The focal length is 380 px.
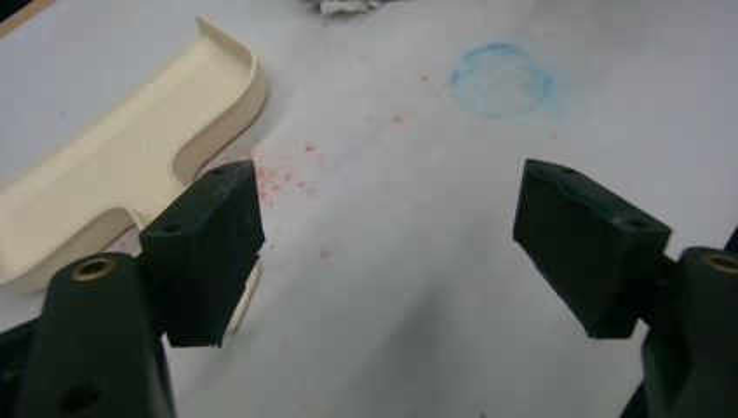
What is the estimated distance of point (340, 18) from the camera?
0.771 feet

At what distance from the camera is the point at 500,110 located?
174 mm

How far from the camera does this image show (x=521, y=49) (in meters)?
0.189

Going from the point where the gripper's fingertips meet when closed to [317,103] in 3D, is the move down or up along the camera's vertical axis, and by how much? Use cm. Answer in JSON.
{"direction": "up", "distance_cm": 5.2}

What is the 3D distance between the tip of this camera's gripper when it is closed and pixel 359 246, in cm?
5.4

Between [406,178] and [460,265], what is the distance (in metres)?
0.046

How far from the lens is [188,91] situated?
9.10 inches

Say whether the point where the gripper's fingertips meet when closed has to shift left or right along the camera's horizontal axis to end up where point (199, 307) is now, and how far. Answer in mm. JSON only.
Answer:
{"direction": "left", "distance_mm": 40}

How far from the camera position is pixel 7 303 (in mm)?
184

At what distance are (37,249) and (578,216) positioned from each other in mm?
249

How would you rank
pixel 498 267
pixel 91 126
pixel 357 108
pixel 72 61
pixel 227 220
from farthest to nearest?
pixel 72 61 > pixel 91 126 > pixel 357 108 > pixel 498 267 > pixel 227 220

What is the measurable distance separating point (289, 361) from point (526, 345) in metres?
0.085

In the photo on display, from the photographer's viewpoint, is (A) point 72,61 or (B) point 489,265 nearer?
(B) point 489,265

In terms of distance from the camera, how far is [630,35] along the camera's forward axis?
0.178 metres

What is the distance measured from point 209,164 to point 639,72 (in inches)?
8.31

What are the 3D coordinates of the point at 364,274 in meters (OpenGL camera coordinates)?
(-0.002, -0.026, -0.151)

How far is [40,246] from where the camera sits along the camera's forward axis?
197 millimetres

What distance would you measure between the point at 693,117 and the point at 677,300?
0.415 feet

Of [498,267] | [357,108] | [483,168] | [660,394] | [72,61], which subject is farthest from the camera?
[72,61]

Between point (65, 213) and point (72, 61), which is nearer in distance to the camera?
point (65, 213)

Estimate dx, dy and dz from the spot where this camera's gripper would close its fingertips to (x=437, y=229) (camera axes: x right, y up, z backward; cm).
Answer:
(2.3, -1.3, -4.6)

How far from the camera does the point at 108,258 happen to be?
0.250ft

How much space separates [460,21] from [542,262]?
16.2 centimetres

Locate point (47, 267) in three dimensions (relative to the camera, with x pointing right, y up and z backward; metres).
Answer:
(-0.146, -0.026, -0.170)

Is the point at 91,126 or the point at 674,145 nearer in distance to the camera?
the point at 674,145

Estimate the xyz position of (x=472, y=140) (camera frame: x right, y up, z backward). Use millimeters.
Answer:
(47, 31, -170)

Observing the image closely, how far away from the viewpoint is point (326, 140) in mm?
189
